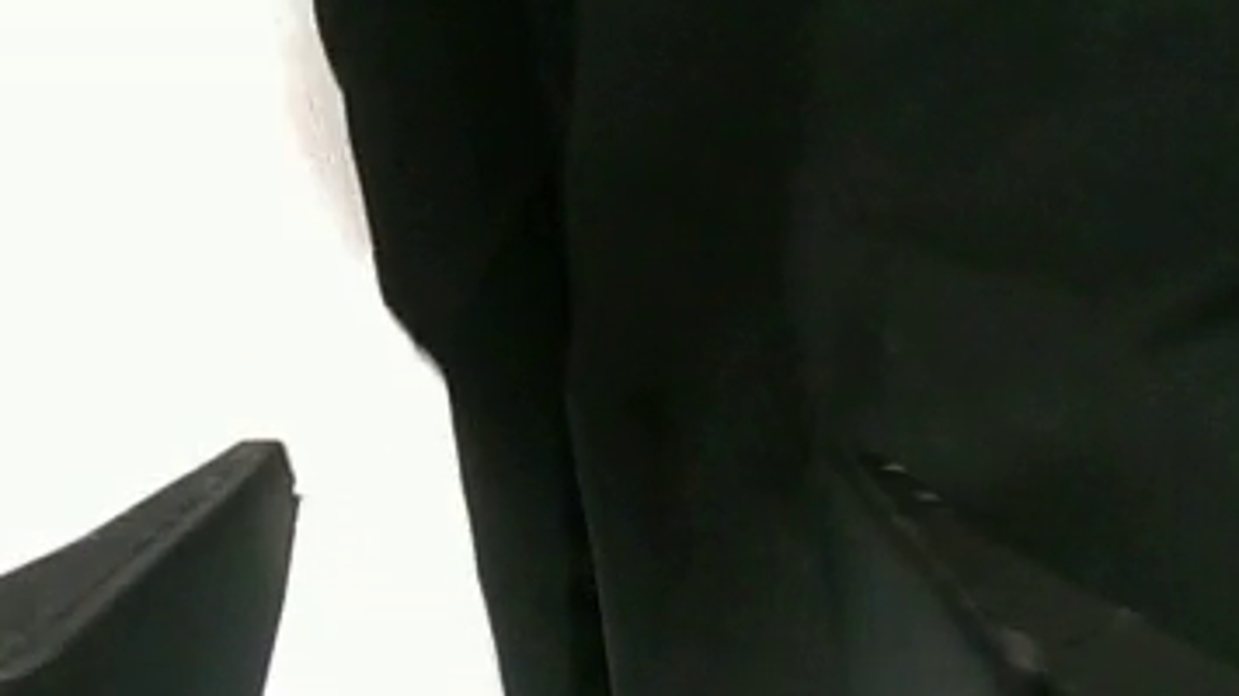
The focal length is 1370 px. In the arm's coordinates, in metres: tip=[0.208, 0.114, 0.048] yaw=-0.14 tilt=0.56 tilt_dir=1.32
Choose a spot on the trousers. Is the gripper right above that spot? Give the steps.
Trousers: pixel (1028, 60)
Spot straight below the gripper: (564, 374)
Offset right in the picture ≈ 0.057 m
Offset up in the picture ≈ 0.040 m
Picture right, in the arm's axes = (cos(yaw), sin(yaw)) = (cos(-0.14), sin(-0.14)) = (0.990, -0.140)
Picture up, in the arm's axes = (-sin(yaw), cos(yaw)) = (0.140, 0.990)
Move = offset right × picture right + offset up × picture up = 0.057 × (0.990, -0.140) + 0.040 × (0.140, 0.990) = (0.062, 0.032) m
New position = tip + move = (0.208, 0.114) + (0.062, 0.032) = (0.270, 0.146) m
Distance to move = √(0.062² + 0.032²) = 0.070 m
Lined up (within 0.02 m)? 0.070 ≥ 0.02, so no
